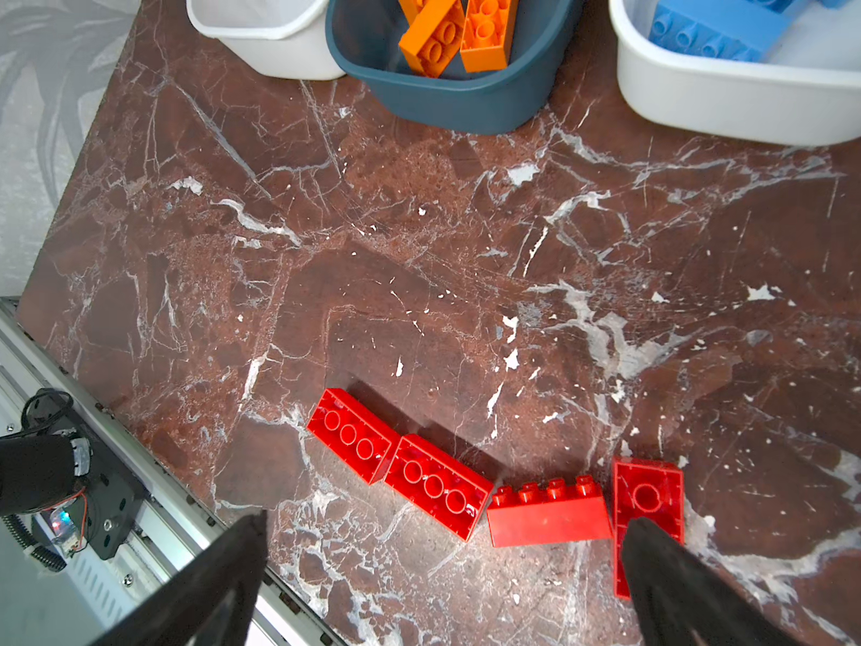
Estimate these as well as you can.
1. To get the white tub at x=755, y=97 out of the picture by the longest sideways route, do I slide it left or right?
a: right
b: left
b
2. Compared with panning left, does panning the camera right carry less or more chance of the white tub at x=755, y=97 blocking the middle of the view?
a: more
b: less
a
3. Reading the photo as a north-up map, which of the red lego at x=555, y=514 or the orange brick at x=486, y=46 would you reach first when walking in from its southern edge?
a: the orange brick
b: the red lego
b
